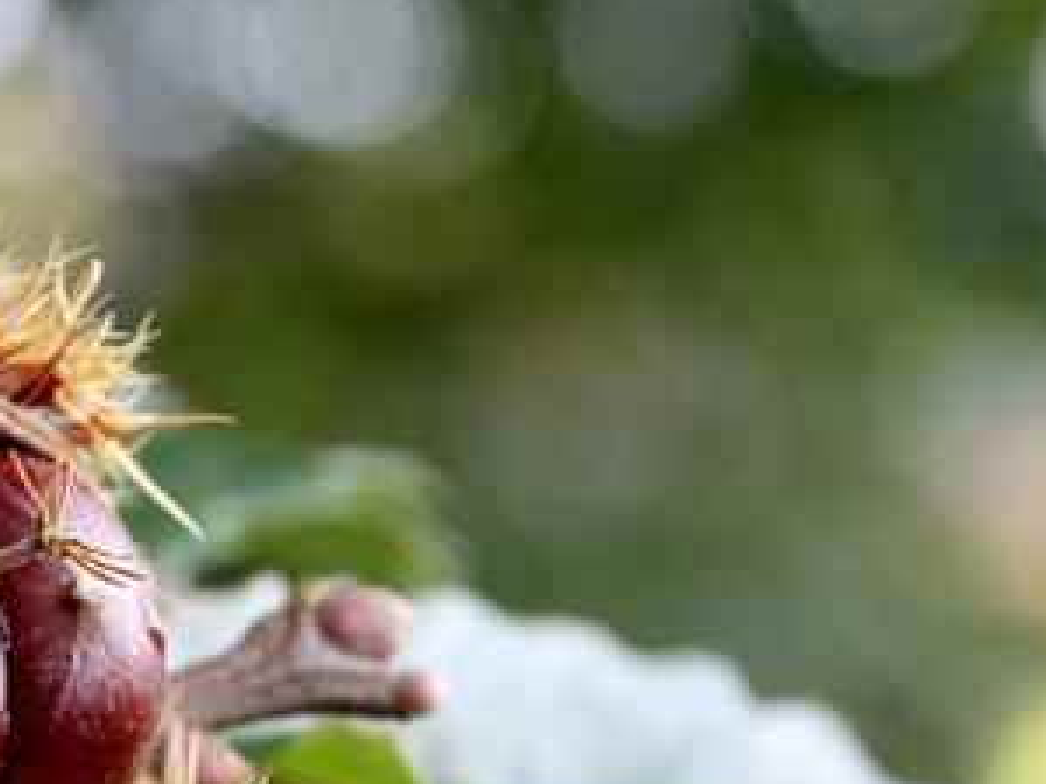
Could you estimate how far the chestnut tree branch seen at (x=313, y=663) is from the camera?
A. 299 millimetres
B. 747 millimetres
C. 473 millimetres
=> A
